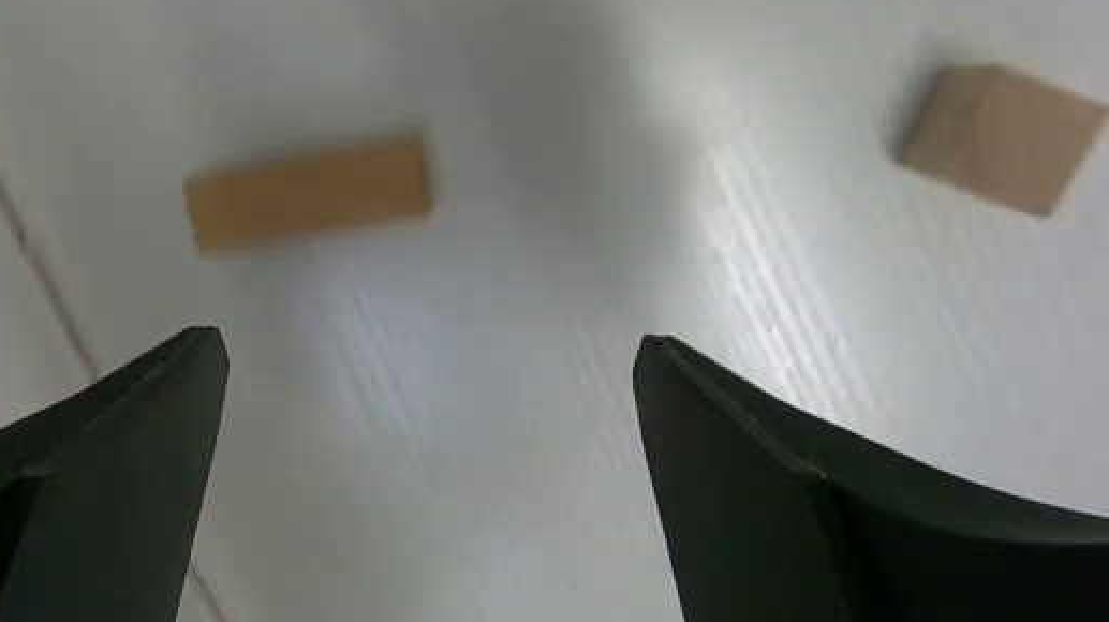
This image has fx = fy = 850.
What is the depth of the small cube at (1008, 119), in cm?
20.7
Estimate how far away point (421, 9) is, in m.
0.250
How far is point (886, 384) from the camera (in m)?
0.244
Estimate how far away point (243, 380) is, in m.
0.278
